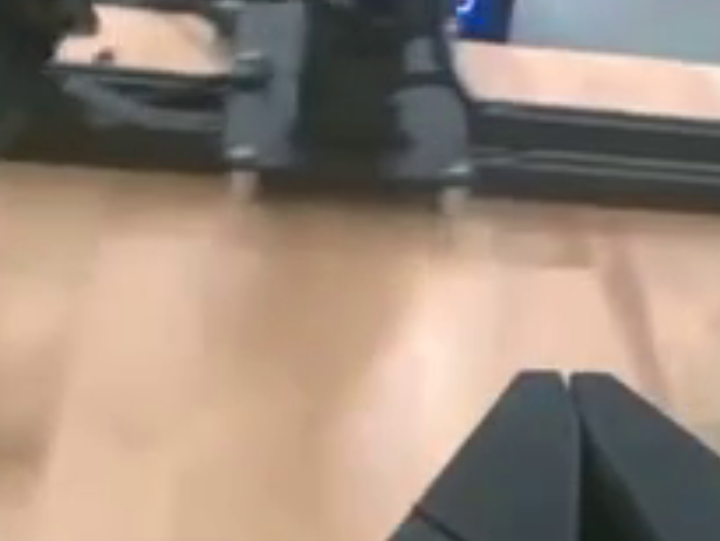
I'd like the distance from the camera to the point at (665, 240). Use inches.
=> ~22.9in
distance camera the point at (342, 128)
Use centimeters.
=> ~57.8cm
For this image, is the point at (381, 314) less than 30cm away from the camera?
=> No
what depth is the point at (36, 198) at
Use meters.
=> ~0.552m
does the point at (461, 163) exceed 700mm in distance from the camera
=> No
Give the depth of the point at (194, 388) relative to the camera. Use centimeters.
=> ~45.9cm
